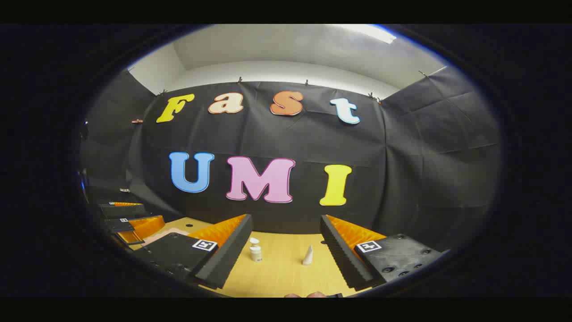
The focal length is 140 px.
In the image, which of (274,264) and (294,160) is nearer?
(274,264)

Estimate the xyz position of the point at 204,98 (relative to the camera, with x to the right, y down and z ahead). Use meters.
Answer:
(-0.592, -0.599, 0.677)

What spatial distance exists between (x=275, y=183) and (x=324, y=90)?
0.814 metres

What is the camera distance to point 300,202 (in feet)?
2.459

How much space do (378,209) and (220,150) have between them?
1154 mm

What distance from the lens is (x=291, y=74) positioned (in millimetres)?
825

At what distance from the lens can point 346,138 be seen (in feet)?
2.511

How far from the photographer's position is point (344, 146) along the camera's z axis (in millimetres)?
764

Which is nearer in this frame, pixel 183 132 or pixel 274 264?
pixel 274 264

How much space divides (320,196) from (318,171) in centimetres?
15.8

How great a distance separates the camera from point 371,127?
2.539ft

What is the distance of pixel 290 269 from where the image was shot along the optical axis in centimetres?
44.1

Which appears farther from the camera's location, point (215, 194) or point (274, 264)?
point (215, 194)

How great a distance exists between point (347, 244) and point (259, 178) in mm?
687

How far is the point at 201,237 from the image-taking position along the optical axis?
77 millimetres

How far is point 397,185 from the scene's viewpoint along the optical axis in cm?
65.3

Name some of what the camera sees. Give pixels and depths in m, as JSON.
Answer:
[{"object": "small white jar", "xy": [255, 252], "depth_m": 0.444}, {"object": "white cone-shaped tube", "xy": [308, 256], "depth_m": 0.440}]

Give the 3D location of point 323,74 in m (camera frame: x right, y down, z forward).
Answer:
(0.328, -0.974, 0.837)
